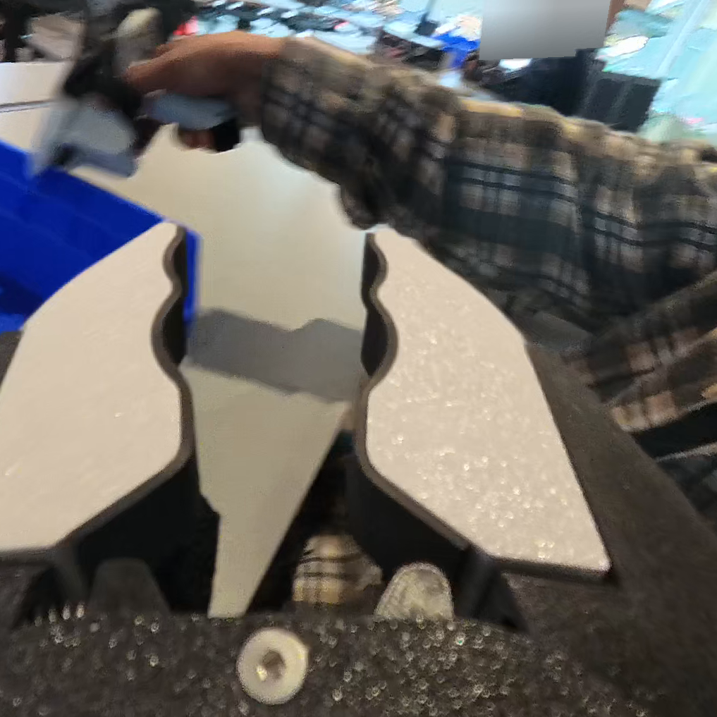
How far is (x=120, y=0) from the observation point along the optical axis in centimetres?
35.7

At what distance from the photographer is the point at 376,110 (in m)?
0.389

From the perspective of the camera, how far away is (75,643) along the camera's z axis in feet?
0.169

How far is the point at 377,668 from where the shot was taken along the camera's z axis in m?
0.055

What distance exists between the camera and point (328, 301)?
1.895ft

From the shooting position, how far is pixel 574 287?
1.429ft

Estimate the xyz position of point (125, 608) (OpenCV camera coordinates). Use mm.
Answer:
(-24, 24, 58)

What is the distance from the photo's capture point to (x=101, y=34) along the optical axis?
1.098 ft

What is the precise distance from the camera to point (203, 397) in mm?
397

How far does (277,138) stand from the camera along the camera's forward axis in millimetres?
400
